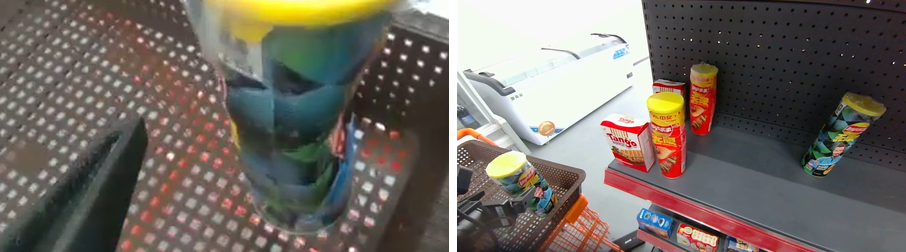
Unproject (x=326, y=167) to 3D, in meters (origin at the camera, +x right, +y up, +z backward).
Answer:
(0.041, -0.017, -0.175)

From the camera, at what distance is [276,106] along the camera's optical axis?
0.13 metres

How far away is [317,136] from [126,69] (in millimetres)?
253

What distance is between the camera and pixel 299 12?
0.09m

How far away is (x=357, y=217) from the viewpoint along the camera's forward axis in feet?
0.90

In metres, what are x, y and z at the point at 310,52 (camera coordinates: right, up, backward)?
(0.020, 0.017, -0.104)

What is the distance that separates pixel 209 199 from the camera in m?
0.30

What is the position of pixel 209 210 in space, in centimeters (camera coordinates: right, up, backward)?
(-0.9, -5.7, -30.0)

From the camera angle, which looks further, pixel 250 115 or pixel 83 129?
pixel 83 129

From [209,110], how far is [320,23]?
0.800 feet

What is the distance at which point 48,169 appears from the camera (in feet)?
1.09

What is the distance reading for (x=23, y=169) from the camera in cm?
33.7

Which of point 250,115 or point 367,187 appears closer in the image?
point 250,115

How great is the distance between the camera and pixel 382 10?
0.10 meters

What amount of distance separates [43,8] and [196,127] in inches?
7.41

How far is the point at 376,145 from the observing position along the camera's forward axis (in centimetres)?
29.2

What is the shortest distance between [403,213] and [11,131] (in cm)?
28.9

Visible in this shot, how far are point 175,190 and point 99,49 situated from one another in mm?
144

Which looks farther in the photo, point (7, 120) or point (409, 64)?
point (7, 120)

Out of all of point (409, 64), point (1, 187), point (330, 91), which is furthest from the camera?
point (1, 187)

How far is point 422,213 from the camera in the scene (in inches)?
8.25

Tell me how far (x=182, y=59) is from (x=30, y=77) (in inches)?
4.82

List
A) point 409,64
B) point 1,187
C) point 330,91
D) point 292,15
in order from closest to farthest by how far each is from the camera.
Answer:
point 292,15 < point 330,91 < point 409,64 < point 1,187
